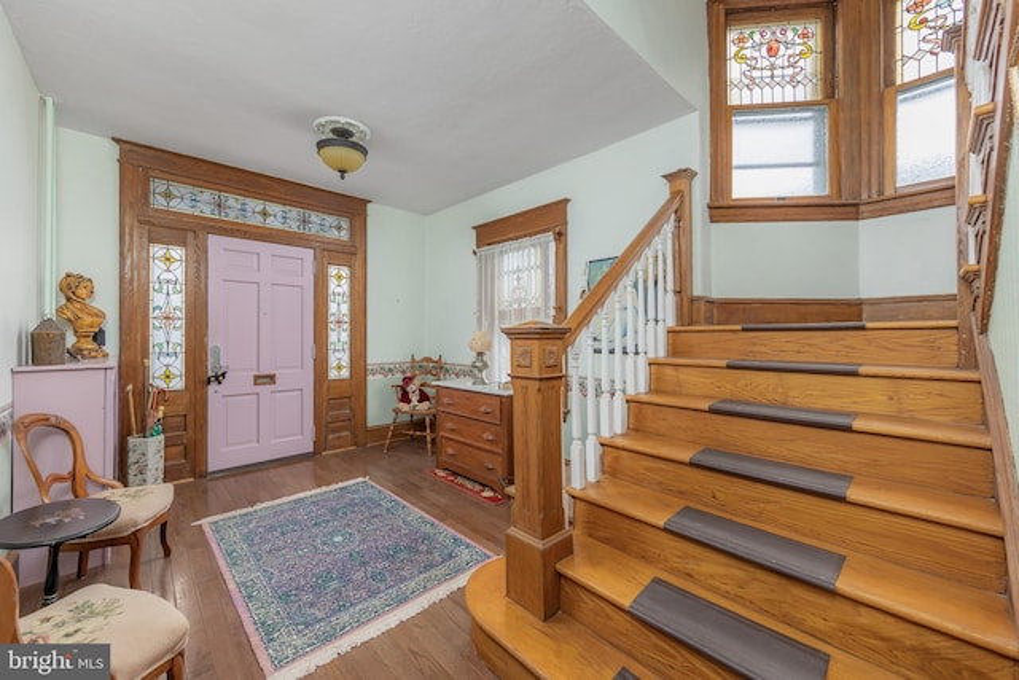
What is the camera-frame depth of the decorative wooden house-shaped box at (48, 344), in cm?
246.9
